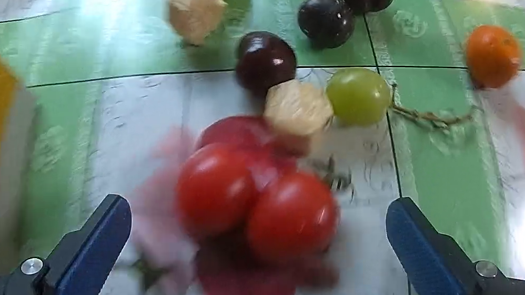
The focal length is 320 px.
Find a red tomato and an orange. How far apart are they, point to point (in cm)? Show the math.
Red tomato: at (295, 216), depth ≈ 10.0 cm
Orange: at (494, 52), depth ≈ 13.4 cm
Offset in the image plane ≈ 12.9 cm
Depth offset = 13.4 - 10.0 = 3.4 cm
Distance = sqrt(offset in the image plane^2 + depth offset^2) = sqrt(12.9^2 + 3.4^2) = 13.3 cm
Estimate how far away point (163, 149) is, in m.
0.140
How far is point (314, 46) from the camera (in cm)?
16.3
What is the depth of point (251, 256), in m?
0.121
